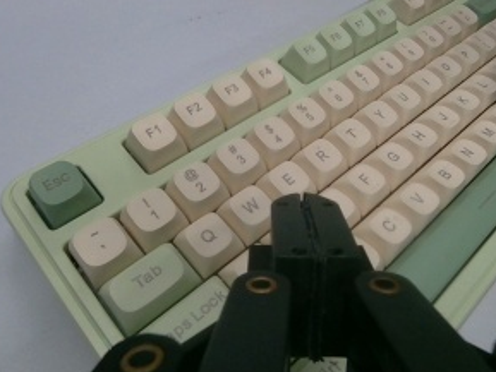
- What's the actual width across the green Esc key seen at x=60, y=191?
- It measures about 19 millimetres.
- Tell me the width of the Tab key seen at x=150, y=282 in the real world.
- Something like 17 millimetres.
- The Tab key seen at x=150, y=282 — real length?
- About 26 millimetres, I think.
